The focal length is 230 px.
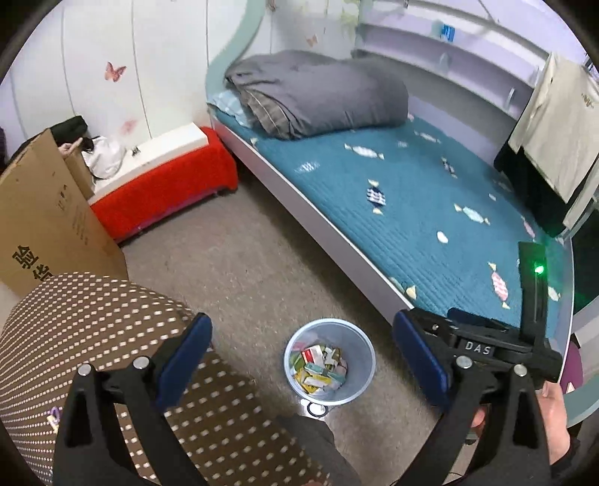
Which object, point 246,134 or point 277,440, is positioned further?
point 246,134

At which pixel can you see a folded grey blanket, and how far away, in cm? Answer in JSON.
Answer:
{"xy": [318, 94], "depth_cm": 78.0}

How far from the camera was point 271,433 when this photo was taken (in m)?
0.122

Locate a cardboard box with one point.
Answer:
(45, 224)

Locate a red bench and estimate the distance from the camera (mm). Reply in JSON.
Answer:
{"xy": [169, 187], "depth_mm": 978}

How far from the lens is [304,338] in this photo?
26.69 inches

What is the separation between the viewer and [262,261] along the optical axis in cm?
103.6

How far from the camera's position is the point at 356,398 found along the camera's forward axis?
0.705m

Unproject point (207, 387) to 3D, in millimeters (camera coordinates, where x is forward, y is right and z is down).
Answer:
(138, -69, 102)

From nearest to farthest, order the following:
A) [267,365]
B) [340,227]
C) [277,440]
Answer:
[277,440]
[340,227]
[267,365]

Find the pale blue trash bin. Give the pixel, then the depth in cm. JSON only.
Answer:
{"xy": [330, 361], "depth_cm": 74.5}

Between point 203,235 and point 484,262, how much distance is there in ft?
3.986

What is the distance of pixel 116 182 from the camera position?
0.793 metres

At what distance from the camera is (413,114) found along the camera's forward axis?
1271 mm

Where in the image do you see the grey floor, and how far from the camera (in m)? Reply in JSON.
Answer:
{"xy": [262, 262], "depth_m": 1.033}

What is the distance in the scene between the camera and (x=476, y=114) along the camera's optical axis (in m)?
0.890

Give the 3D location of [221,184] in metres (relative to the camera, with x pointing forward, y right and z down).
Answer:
(1.183, -0.438, -0.359)

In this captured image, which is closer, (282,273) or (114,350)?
(114,350)

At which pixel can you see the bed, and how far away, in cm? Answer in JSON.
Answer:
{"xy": [431, 194], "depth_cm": 72.9}

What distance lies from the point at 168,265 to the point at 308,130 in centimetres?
88.6

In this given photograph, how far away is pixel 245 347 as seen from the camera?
0.805 meters

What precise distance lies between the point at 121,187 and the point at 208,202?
532mm

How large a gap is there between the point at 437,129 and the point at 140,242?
1947mm
